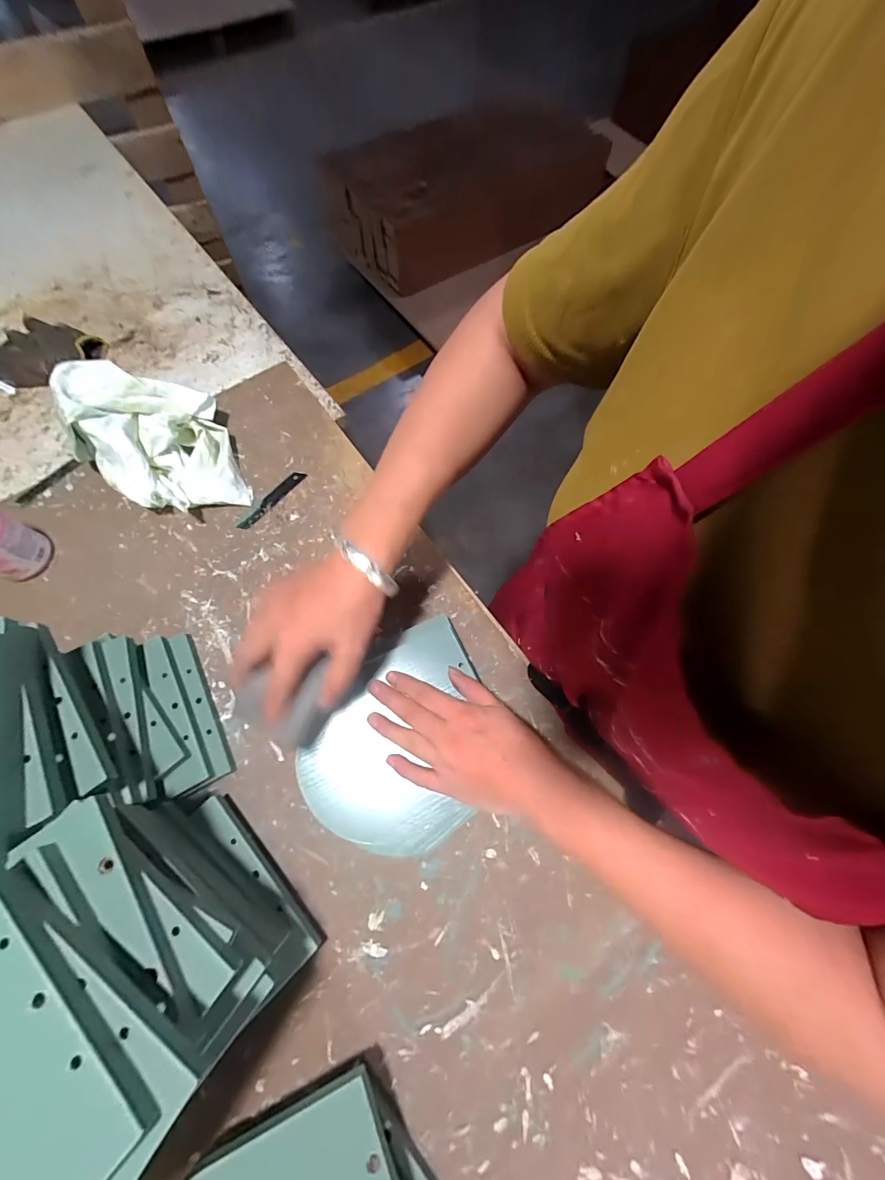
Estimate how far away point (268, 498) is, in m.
0.48
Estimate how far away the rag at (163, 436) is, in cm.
44.6
